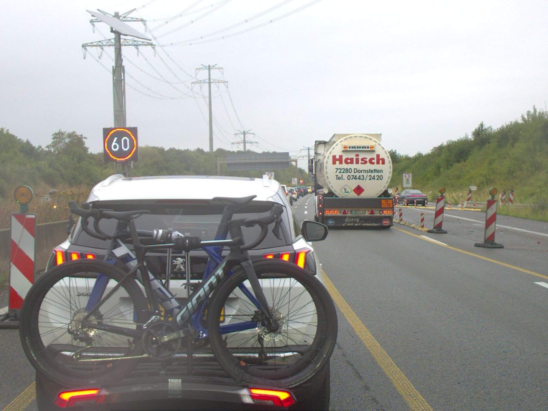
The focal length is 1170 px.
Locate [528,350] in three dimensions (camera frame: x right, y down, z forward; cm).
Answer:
(236, 134, 1094)

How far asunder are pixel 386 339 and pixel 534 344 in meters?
1.42

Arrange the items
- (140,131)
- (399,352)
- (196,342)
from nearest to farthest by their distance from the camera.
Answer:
(196,342) < (399,352) < (140,131)

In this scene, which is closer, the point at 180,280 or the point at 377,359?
the point at 180,280

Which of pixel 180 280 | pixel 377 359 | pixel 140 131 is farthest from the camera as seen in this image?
pixel 140 131

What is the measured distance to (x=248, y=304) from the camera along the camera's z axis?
6651 millimetres

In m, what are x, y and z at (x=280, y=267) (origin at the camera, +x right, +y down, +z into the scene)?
(0.04, 0.36, 6.84)

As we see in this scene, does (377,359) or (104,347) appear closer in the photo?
(104,347)

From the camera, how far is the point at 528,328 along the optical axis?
1268 cm

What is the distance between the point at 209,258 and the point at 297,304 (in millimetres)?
788

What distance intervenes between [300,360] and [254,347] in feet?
2.05

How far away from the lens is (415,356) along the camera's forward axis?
416 inches

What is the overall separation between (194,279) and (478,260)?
18.5 meters

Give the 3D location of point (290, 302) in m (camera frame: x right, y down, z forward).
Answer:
(0.10, 0.55, 6.75)

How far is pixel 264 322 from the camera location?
21.8ft

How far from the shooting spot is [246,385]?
237 inches

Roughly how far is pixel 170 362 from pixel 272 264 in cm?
94

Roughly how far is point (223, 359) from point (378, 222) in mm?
34744

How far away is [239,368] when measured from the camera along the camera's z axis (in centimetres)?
606

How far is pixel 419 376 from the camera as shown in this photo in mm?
9433

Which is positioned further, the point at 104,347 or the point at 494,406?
the point at 494,406

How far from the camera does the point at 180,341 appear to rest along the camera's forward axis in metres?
6.02

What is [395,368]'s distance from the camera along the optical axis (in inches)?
390
